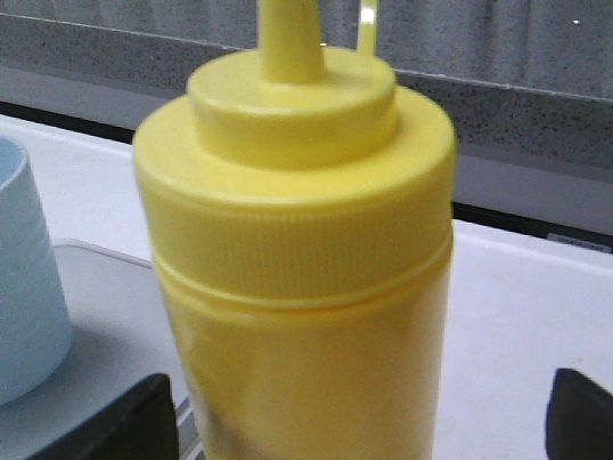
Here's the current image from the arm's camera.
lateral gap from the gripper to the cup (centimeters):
11.9 to the left
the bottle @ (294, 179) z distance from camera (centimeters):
9.0
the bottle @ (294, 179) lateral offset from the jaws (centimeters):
1.4 to the left
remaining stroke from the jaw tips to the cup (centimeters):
8.2
